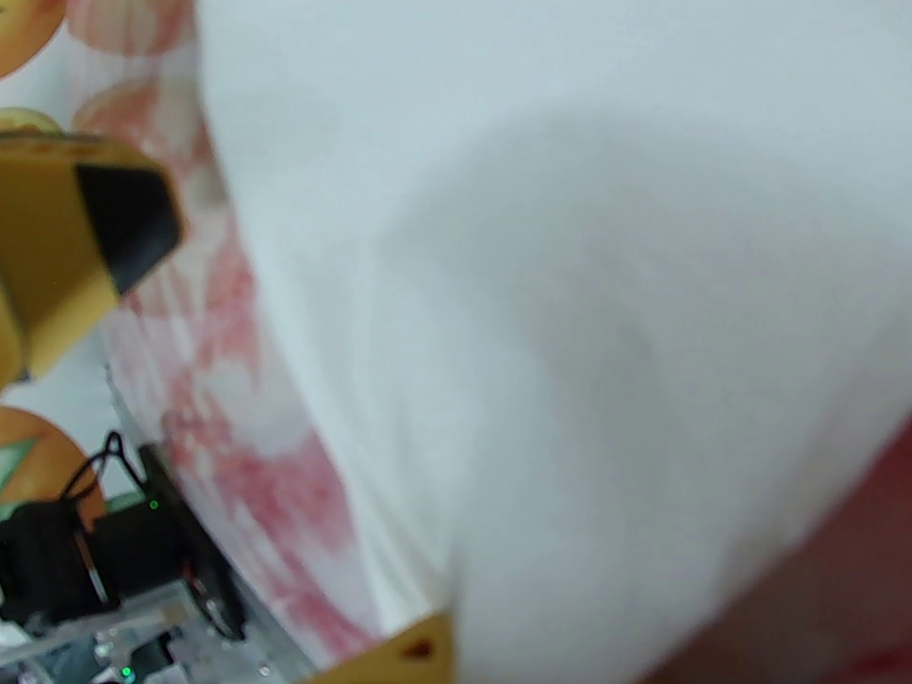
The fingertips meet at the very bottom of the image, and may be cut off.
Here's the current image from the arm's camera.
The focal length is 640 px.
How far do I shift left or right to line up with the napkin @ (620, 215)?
Right 11 millimetres.
